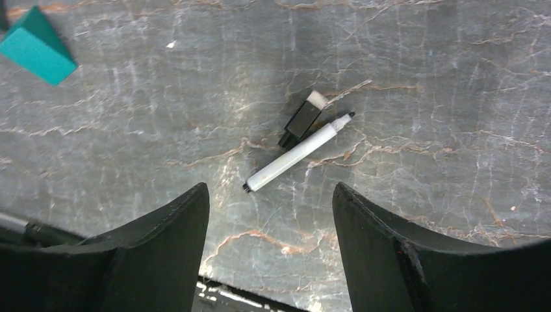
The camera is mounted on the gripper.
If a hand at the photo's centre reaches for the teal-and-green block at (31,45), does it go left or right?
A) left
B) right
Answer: A) left
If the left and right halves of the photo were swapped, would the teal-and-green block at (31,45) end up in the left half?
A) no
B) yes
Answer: A) no
